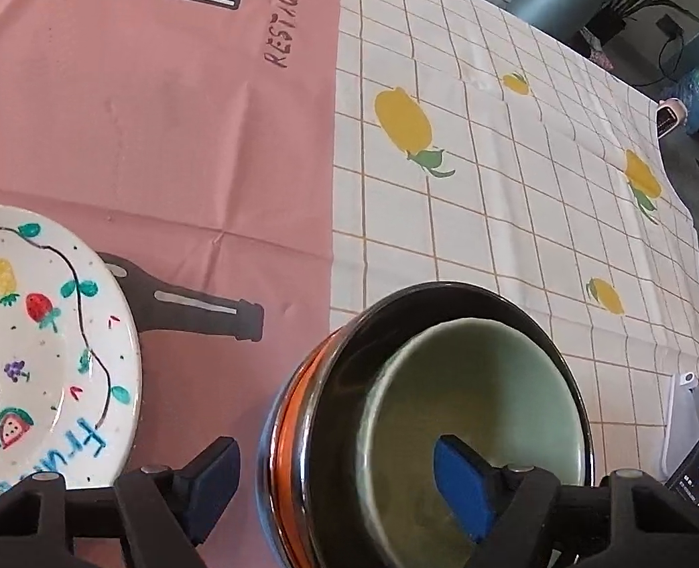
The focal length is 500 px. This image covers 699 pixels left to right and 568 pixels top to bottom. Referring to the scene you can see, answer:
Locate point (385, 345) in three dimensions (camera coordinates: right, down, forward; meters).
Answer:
(0.011, 0.018, 0.150)

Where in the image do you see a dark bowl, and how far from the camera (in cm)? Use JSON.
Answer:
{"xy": [335, 436], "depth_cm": 13.1}

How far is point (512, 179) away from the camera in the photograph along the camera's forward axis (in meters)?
0.39

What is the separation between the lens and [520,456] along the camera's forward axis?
17.1cm

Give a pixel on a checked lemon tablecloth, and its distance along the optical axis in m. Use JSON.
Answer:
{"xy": [502, 148], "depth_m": 0.400}

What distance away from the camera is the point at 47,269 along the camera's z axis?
0.597 ft

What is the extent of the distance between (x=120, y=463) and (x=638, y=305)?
0.43m

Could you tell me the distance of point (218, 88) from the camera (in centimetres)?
29.2

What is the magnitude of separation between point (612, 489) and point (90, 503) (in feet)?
0.33

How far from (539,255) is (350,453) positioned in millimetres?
284

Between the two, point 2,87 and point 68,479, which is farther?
point 2,87

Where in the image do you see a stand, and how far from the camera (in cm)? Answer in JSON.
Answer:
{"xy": [684, 424], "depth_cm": 36.1}

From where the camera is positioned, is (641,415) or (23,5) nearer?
(23,5)

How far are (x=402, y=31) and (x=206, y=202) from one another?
0.902 feet

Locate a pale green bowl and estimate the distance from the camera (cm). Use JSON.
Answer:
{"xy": [476, 396], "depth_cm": 17.1}

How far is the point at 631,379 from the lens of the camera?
36.3cm

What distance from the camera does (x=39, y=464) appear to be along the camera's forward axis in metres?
0.15

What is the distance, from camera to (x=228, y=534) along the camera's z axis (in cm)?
19.3

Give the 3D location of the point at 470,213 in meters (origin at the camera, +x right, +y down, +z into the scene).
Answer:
(0.086, -0.051, 0.346)

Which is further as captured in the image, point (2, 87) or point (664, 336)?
point (664, 336)

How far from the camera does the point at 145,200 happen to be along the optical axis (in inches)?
9.48
